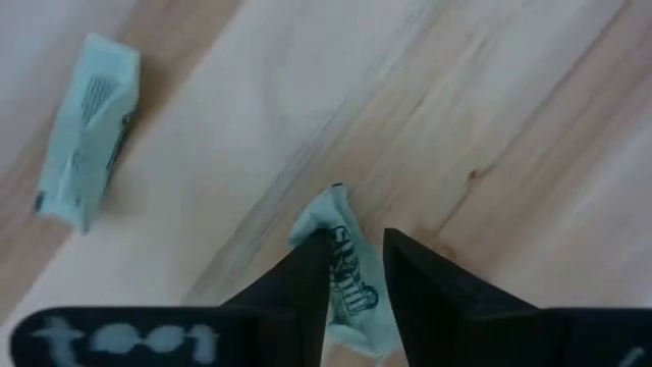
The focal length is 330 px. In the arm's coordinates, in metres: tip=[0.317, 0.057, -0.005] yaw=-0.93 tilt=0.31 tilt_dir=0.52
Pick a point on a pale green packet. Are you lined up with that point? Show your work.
Pale green packet: pixel (98, 106)
Spot straight below the gripper: (359, 245)
Offset right in the image: about -0.085 m
Offset up in the image: about 0.046 m
Image right, in the arm's axes = (cos(yaw), sin(yaw)) = (cos(-0.93), sin(-0.93)) = (0.598, -0.802)
Image up, in the arm's axes = (-sin(yaw), cos(yaw)) = (0.802, 0.598)
Move = offset right * image right + offset up * image up = -0.085 * (0.598, -0.802) + 0.046 * (0.802, 0.598) = (-0.014, 0.096) m
Goal = tip + move = (0.317, 0.057) + (-0.014, 0.096) = (0.303, 0.153) m
Length of the move = sqrt((-0.014)^2 + 0.096^2) = 0.097 m
Lined up (within 0.02 m)? 0.097 >= 0.02, so no
